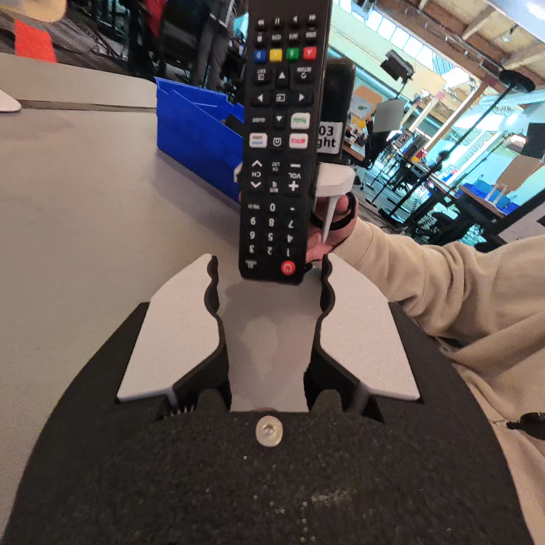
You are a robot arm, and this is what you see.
distance camera to the blue bin near x=194, y=132	0.37 m
distance camera to the grey table near x=73, y=206	0.25 m
distance camera to the black remote control near x=277, y=141	0.13 m
distance camera to the surface at x=116, y=226	0.26 m
distance camera to the surface at x=220, y=204	0.39 m
distance camera to the surface at x=335, y=2	4.87 m
the surface at x=349, y=69 camera distance	0.20 m
